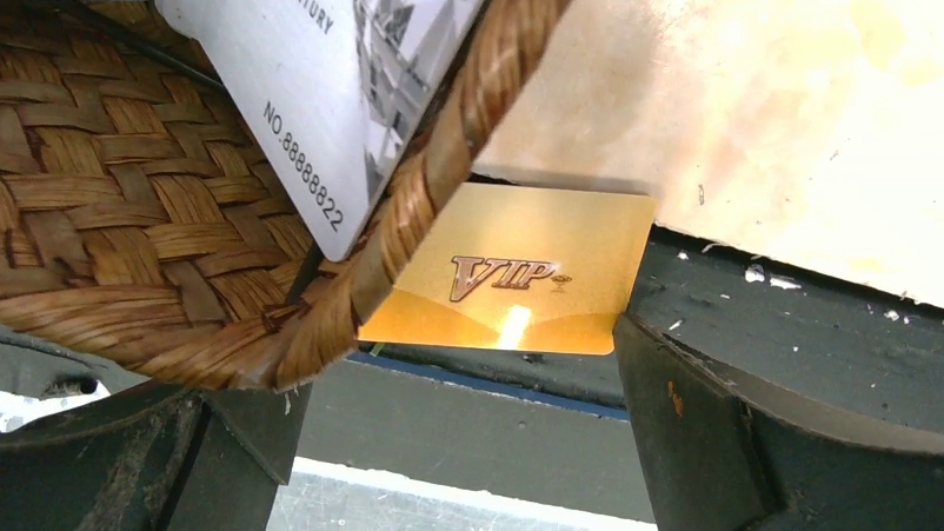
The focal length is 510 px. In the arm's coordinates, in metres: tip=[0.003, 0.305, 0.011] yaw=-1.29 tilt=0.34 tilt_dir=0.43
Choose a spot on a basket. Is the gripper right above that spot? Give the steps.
Basket: at (144, 241)
Going straight down, the gripper lands at: (462, 322)
Gap right in the picture ~ -0.041 m
Gap up in the picture ~ 0.058 m
Picture right, in the arm's axes = (cos(yaw), sin(yaw)) = (cos(-1.29), sin(-1.29)) = (0.277, -0.961)
Picture up, in the arm's axes = (-sin(yaw), cos(yaw)) = (0.961, 0.277)
Move = gap right * picture right + gap up * picture up = -0.041 * (0.277, -0.961) + 0.058 * (0.961, 0.277) = (0.044, 0.055) m
New position = tip + move = (0.003, 0.305) + (0.044, 0.055) = (0.047, 0.360) m
Length of the move = sqrt(0.044**2 + 0.055**2) = 0.070 m
Lined up (within 0.02 m)? 0.070 >= 0.02, so no
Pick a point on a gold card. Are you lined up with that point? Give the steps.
Gold card: at (514, 283)
Going straight down, the gripper lands at: (462, 322)
Gap right in the picture ~ 0.014 m
Gap up in the picture ~ 0.017 m
Picture right, in the arm's axes = (cos(yaw), sin(yaw)) = (cos(-1.29), sin(-1.29)) = (0.277, -0.961)
Picture up, in the arm's axes = (-sin(yaw), cos(yaw)) = (0.961, 0.277)
Move = gap right * picture right + gap up * picture up = 0.014 * (0.277, -0.961) + 0.017 * (0.961, 0.277) = (0.020, -0.009) m
New position = tip + move = (0.003, 0.305) + (0.020, -0.009) = (0.023, 0.296) m
Length of the move = sqrt(0.020**2 + (-0.009)**2) = 0.022 m
Lined up (within 0.02 m)? 0.022 >= 0.02, so no
